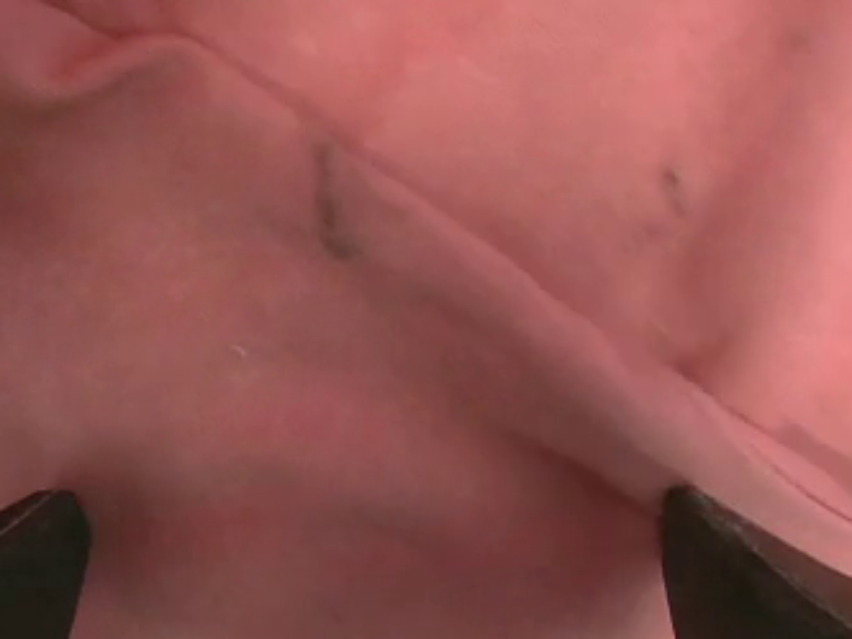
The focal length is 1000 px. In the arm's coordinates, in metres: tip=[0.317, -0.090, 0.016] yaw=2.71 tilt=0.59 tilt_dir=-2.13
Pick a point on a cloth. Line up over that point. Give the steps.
Cloth: pixel (391, 150)
Going straight down, the gripper lands at: (366, 514)
Error right in the picture ≈ 0.004 m
Error up in the picture ≈ 0.053 m
Picture right, in the arm's axes = (cos(yaw), sin(yaw)) = (cos(2.71), sin(2.71)) = (-0.908, 0.418)
Picture up, in the arm's axes = (-sin(yaw), cos(yaw)) = (-0.418, -0.908)
Move = error right * picture right + error up * picture up = 0.004 * (-0.908, 0.418) + 0.053 * (-0.418, -0.908) = (-0.026, -0.046) m
Target = tip + move = (0.317, -0.090) + (-0.026, -0.046) = (0.291, -0.136) m
Length of the move = sqrt((-0.026)^2 + (-0.046)^2) = 0.053 m
Lined up to begin with (within 0.02 m)? 0.053 >= 0.02, so no
